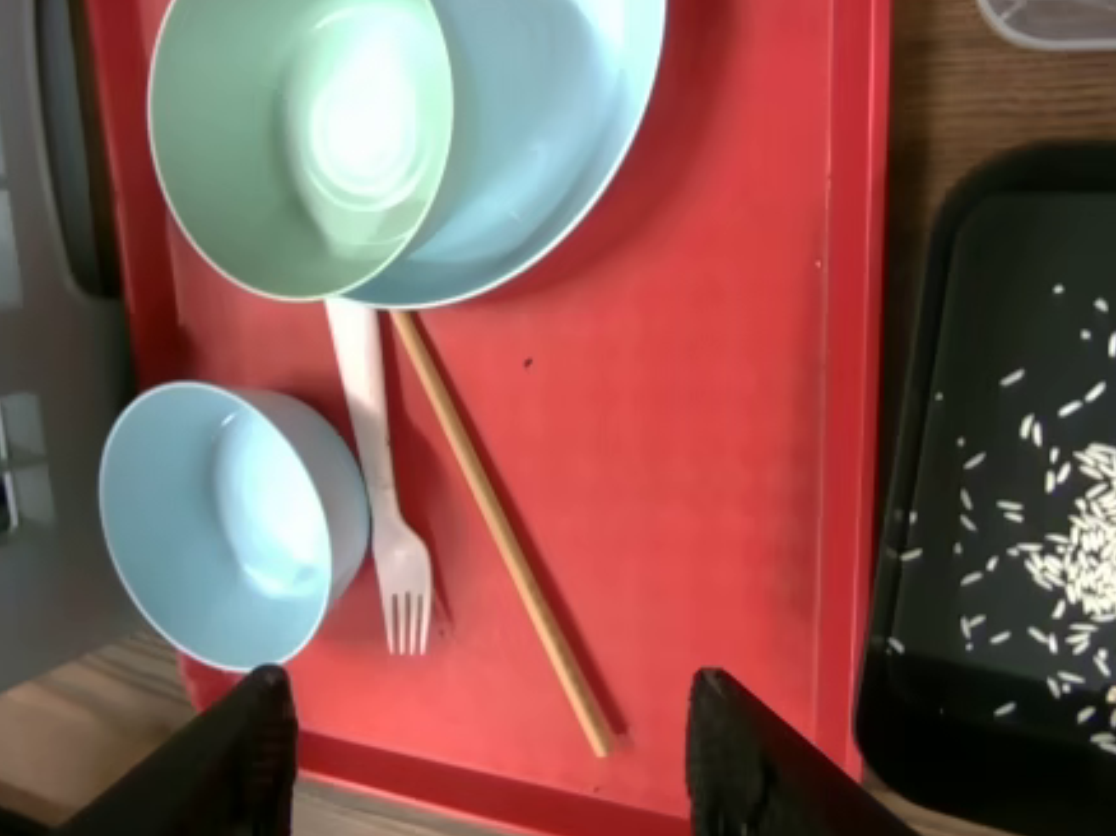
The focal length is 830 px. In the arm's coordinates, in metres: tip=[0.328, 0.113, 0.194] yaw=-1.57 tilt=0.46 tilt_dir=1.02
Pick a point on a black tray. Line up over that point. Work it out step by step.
Black tray: pixel (1084, 215)
Spot straight below the gripper: (725, 400)
Offset right in the image: about 0.094 m
Offset up in the image: about 0.060 m
Image right, in the arm's axes = (cos(yaw), sin(yaw)) = (cos(-1.57), sin(-1.57)) = (0.001, -1.000)
Image up, in the arm's axes = (-sin(yaw), cos(yaw)) = (1.000, 0.001)
Move = offset right * image right + offset up * image up = 0.094 * (0.001, -1.000) + 0.060 * (1.000, 0.001) = (0.060, -0.094) m
Goal = tip + move = (0.328, 0.113) + (0.060, -0.094) = (0.388, 0.019) m
Length of the move = sqrt(0.060^2 + (-0.094)^2) = 0.112 m
Lined up before moving (within 0.02 m)? 0.112 >= 0.02, so no
